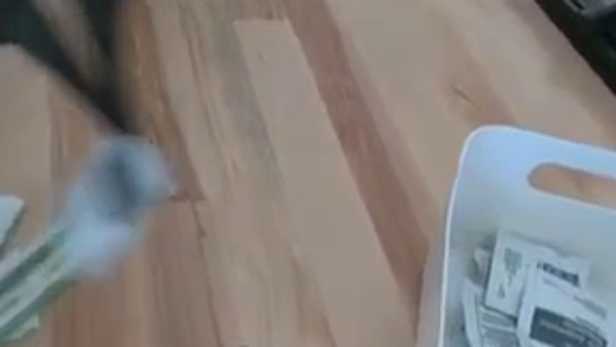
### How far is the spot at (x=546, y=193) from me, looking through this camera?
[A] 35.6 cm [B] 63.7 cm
A

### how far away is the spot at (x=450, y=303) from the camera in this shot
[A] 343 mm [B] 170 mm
A

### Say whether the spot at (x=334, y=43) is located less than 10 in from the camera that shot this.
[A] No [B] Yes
A

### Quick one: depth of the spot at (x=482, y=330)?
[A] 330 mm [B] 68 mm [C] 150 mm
A

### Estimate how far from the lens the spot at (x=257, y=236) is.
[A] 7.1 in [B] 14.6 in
B

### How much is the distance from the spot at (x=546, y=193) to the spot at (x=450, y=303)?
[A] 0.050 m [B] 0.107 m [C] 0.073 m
C

